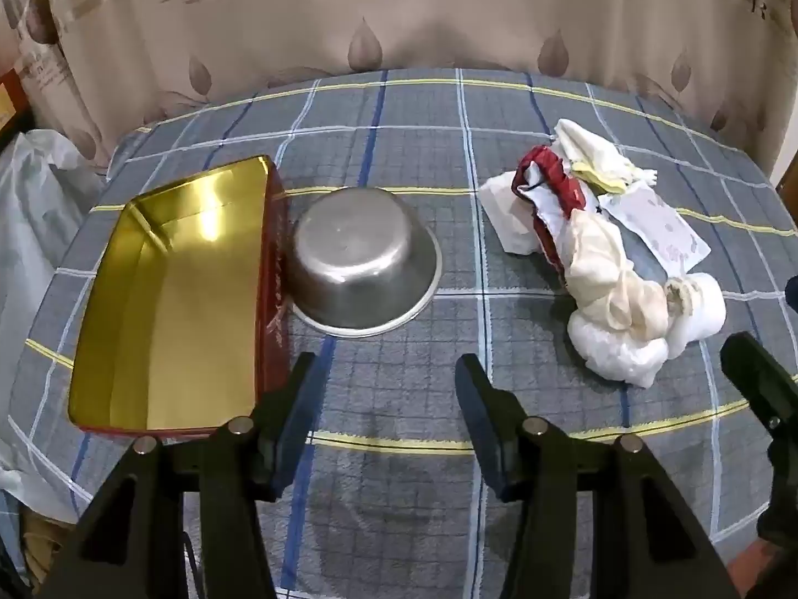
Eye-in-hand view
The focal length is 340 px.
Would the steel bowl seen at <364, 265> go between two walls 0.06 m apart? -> No
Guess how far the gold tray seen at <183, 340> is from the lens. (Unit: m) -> Around 0.232 m.
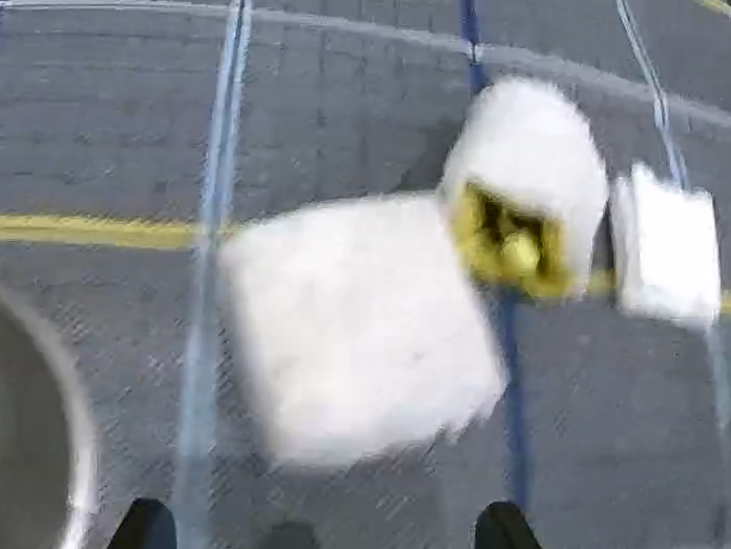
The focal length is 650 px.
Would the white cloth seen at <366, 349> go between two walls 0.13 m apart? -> Yes
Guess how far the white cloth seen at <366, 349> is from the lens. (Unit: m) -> Around 0.177 m.
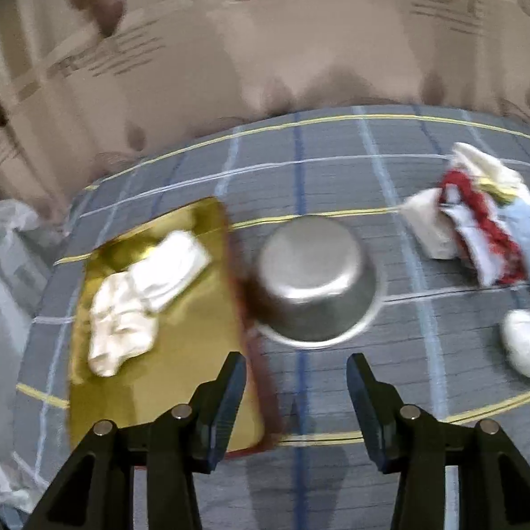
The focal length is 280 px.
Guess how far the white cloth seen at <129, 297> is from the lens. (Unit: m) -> Around 0.238 m.
